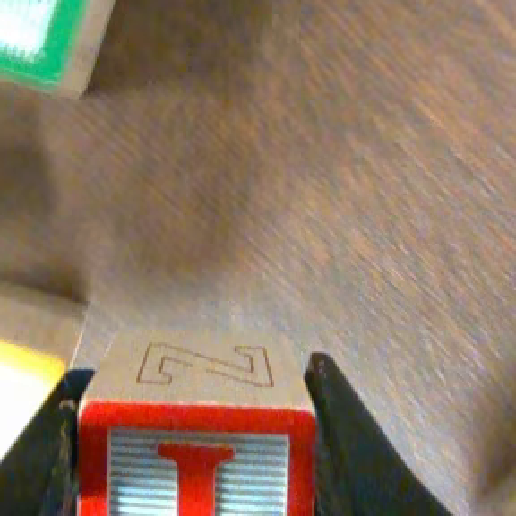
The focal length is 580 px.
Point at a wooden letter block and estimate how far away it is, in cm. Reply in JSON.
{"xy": [196, 409], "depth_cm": 7.5}
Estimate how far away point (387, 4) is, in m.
0.125
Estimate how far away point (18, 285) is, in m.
0.129
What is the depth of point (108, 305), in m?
0.130
